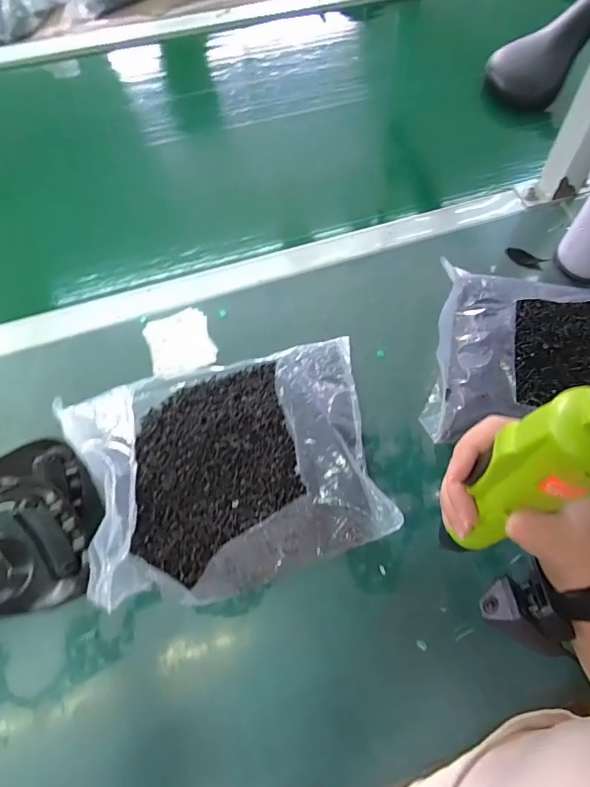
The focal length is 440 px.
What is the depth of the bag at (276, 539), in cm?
42.4
